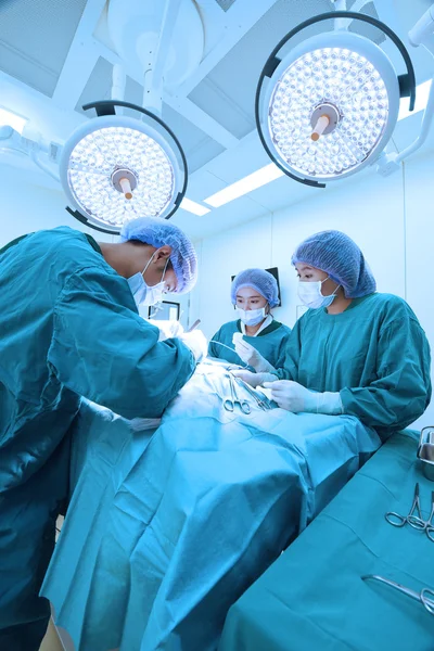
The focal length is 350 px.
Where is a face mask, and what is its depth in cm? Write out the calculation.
Location: (144, 289)
Edge pixels: (143, 305), (154, 253)
Apparent size = √((154 − 143)² + (305 − 253)²) = 53 px
True size ≈ 16.5 cm
Depth = focal length × true size ÷ apparent size = 350 × 16.5 ÷ 53 = 109.0 cm
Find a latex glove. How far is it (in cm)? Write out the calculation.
Location: (304, 398)
Edge pixels: (264, 385), (342, 408)
Apparent size = √((342 − 264)² + (408 − 385)²) = 81 px
True size ≈ 22.2 cm
Depth = focal length × true size ÷ apparent size = 350 × 22.2 ÷ 81 = 95.9 cm
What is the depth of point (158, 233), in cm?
103.5
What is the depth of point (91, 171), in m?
0.891
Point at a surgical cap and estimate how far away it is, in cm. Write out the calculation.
Location: (337, 262)
Edge pixels: (305, 240), (375, 289)
Apparent size = √((375 − 305)² + (289 − 240)²) = 85 px
True size ≈ 29.3 cm
Depth = focal length × true size ÷ apparent size = 350 × 29.3 ÷ 85 = 120.6 cm
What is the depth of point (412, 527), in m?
0.593
